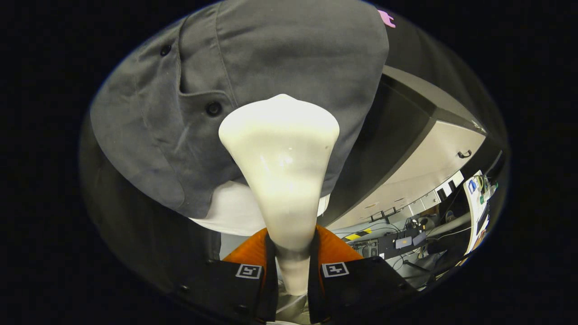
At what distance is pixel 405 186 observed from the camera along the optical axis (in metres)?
0.239

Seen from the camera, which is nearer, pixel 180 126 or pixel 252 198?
pixel 180 126

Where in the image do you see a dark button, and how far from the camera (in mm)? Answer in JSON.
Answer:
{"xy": [214, 109], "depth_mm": 117}

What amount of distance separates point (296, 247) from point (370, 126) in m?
0.188

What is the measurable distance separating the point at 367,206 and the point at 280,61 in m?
0.380

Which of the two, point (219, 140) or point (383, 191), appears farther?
point (383, 191)

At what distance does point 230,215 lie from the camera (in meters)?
0.254

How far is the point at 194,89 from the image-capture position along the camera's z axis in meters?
0.094

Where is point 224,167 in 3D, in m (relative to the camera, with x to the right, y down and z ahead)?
(-0.086, -0.002, 0.172)

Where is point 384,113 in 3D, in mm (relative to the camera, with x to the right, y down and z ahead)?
(110, -76, 141)

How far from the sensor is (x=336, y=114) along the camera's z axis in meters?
0.138

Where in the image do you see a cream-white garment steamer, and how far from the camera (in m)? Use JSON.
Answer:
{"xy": [280, 171], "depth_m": 0.111}

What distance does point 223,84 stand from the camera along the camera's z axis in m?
0.103

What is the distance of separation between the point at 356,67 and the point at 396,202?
0.520 m

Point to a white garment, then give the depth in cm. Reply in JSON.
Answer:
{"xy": [234, 210], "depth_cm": 24.7}

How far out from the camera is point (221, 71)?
0.091 m

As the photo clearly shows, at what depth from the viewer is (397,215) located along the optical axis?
936 mm

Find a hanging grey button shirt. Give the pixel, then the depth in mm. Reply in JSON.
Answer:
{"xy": [271, 58], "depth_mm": 91}

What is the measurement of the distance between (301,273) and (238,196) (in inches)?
6.56

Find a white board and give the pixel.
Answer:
[476,203]

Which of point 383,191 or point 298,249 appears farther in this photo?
point 383,191

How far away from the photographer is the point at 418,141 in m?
0.106
